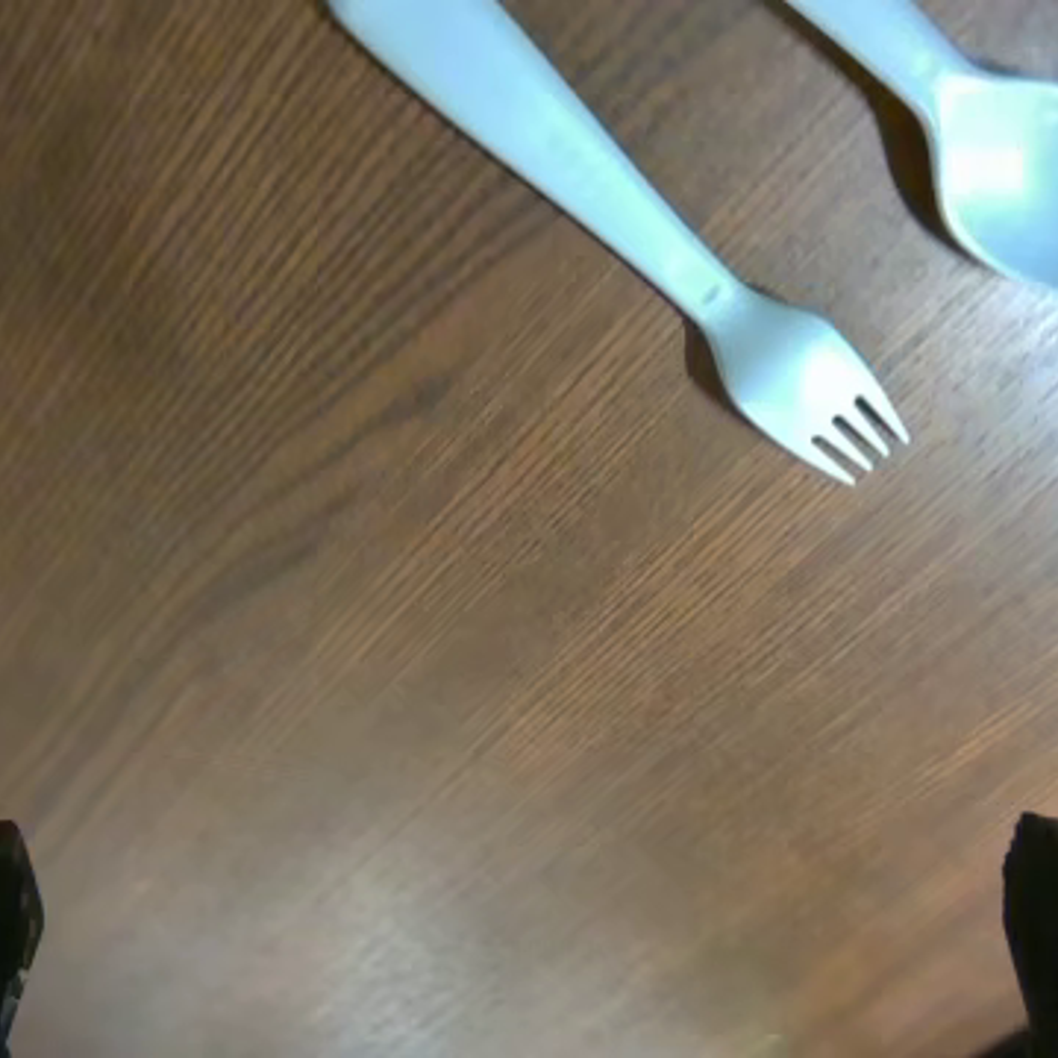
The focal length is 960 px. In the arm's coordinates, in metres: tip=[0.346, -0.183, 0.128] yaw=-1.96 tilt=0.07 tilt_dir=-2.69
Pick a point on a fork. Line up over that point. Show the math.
Fork: at (451, 45)
Going straight down, the gripper lands at: (469, 405)
Gap right in the image ~ -0.003 m
Gap up in the image ~ 0.073 m
Image right, in the arm's axes = (cos(yaw), sin(yaw)) = (cos(-1.96), sin(-1.96)) = (-0.379, -0.925)
Image up, in the arm's axes = (-sin(yaw), cos(yaw)) = (0.925, -0.379)
Move = gap right * image right + gap up * image up = -0.003 * (-0.379, -0.925) + 0.073 * (0.925, -0.379) = (0.069, -0.025) m
New position = tip + move = (0.346, -0.183) + (0.069, -0.025) = (0.415, -0.208) m
Length of the move = sqrt(0.069**2 + (-0.025)**2) = 0.073 m
Lined up to begin with (within 0.02 m)? 0.073 >= 0.02, so no
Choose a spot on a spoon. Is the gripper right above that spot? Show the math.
Spoon: at (1044, 204)
Going straight down, the gripper lands at: (469, 405)
Gap right in the image ~ 0.115 m
Gap up in the image ~ 0.045 m
Image right, in the arm's axes = (cos(yaw), sin(yaw)) = (cos(-1.96), sin(-1.96)) = (-0.379, -0.925)
Image up, in the arm's axes = (-sin(yaw), cos(yaw)) = (0.925, -0.379)
Move = gap right * image right + gap up * image up = 0.115 * (-0.379, -0.925) + 0.045 * (0.925, -0.379) = (-0.002, -0.123) m
New position = tip + move = (0.346, -0.183) + (-0.002, -0.123) = (0.344, -0.306) m
Length of the move = sqrt((-0.002)**2 + (-0.123)**2) = 0.123 m
Lined up (within 0.02 m)? 0.123 >= 0.02, so no
